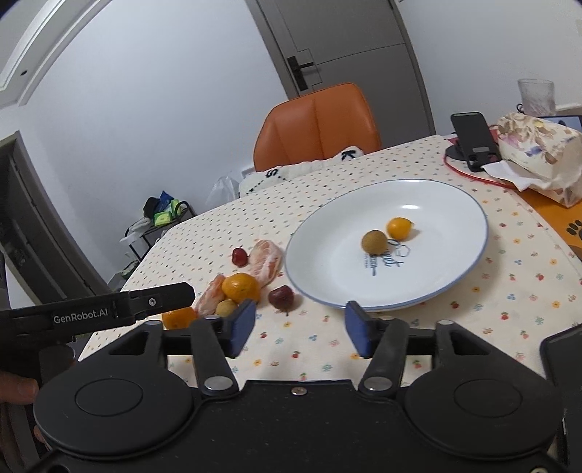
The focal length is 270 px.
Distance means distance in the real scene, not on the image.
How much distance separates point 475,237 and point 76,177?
2.851m

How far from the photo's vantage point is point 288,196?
52.3cm

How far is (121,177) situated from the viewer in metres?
1.870

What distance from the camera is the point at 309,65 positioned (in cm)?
144.1

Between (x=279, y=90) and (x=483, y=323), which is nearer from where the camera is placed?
(x=483, y=323)

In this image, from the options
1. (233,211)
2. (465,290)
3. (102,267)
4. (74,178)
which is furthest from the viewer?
(102,267)

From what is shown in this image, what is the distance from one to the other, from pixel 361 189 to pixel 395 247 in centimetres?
10.0

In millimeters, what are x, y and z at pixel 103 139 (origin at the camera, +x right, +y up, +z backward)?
(-1607, 827, -1686)

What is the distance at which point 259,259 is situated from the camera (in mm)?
337

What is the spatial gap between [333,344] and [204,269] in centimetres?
26.7

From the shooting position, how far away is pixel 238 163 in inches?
71.99

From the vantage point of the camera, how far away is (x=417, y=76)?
1410mm

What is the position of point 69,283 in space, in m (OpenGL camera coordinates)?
(-2.651, -0.508, -2.264)

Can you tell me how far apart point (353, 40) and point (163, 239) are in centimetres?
157.7

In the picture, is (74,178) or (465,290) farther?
(74,178)

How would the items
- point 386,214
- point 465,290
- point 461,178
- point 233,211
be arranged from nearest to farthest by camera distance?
point 465,290 → point 386,214 → point 461,178 → point 233,211

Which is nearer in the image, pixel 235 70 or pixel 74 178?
pixel 235 70

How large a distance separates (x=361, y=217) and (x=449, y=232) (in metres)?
0.115

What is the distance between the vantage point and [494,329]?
0.159 meters

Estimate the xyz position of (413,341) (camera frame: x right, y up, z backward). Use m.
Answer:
(0.039, -0.035, -0.083)

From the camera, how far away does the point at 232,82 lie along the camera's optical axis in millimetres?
1514

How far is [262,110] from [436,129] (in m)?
1.174

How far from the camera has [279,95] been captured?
156.5 centimetres
